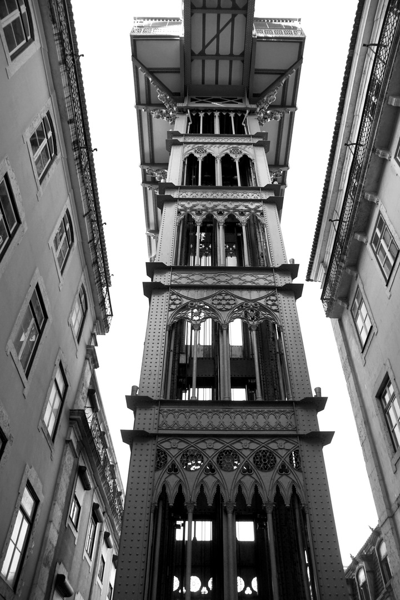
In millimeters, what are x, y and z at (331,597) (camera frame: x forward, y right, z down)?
(8773, 2170, 4914)

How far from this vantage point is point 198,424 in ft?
37.1

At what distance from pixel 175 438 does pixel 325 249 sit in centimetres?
1160

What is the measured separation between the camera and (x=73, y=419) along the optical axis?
1572 centimetres

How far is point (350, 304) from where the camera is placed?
17.2 meters

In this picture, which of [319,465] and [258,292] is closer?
[319,465]

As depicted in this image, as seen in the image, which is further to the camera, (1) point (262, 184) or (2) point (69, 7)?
(1) point (262, 184)

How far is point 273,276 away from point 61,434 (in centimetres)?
743

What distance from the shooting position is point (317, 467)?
10523 millimetres

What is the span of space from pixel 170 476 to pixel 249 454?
5.42ft

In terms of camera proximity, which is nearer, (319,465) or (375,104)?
(319,465)

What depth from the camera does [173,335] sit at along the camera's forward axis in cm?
1433

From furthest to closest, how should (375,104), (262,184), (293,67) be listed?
(293,67) > (262,184) > (375,104)

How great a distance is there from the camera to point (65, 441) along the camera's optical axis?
1529 centimetres

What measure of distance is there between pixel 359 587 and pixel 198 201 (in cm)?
1498

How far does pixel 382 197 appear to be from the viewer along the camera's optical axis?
46.1 feet

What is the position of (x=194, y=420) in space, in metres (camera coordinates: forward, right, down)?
(11.38, -0.13, 2.58)

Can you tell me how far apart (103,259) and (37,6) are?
26.5 feet

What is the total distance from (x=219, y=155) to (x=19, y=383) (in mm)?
13191

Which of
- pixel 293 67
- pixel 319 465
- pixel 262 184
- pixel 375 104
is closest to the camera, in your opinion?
pixel 319 465

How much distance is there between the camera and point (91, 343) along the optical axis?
18.5 metres

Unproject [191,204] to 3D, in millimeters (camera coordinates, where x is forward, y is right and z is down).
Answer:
(17891, -271, -3209)

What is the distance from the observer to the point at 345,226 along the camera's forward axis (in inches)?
635
